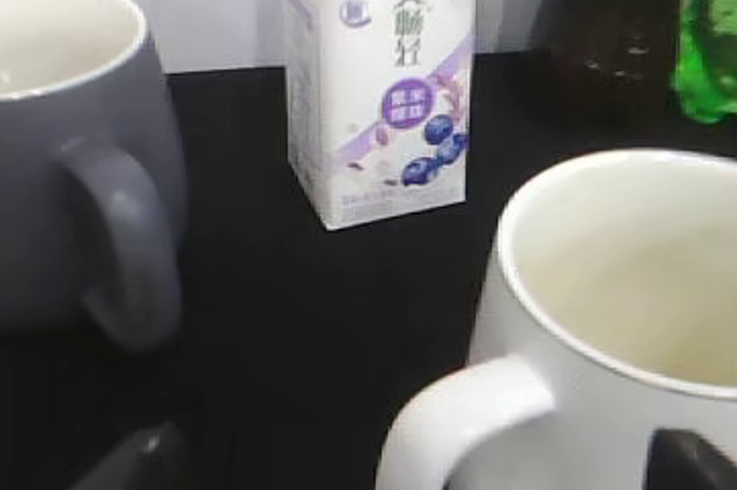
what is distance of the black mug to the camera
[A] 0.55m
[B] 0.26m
[B] 0.26m
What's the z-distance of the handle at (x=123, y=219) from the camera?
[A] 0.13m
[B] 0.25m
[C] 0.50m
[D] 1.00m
[B] 0.25m
